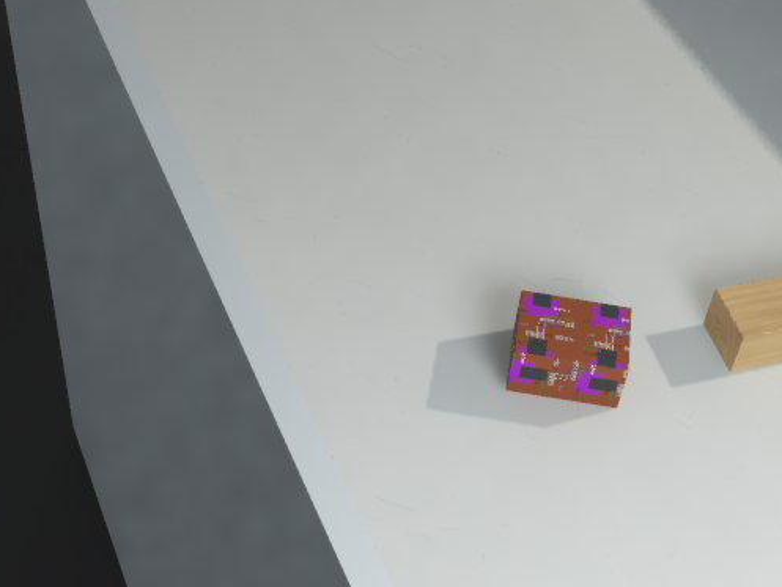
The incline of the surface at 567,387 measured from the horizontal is 90 degrees.
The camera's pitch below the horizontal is 49 degrees.
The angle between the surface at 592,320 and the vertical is 90 degrees.
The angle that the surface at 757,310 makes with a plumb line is 90 degrees.
